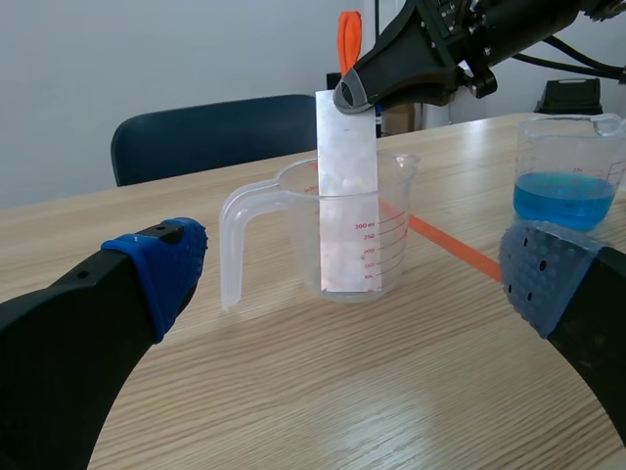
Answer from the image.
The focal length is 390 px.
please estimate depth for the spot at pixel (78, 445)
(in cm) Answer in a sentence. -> The camera sees the spot at pixel (78, 445) at a depth of 6.9 cm.
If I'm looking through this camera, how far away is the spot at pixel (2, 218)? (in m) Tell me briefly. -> The depth of the spot at pixel (2, 218) is 0.492 m.
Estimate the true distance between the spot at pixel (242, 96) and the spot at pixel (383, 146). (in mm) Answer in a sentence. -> The spot at pixel (242, 96) and the spot at pixel (383, 146) sit about 1298 mm from each other.
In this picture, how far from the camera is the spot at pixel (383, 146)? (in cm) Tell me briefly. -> The depth of the spot at pixel (383, 146) is 65.9 cm.
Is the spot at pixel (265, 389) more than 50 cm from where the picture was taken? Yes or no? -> no
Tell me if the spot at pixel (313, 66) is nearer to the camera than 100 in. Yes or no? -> yes
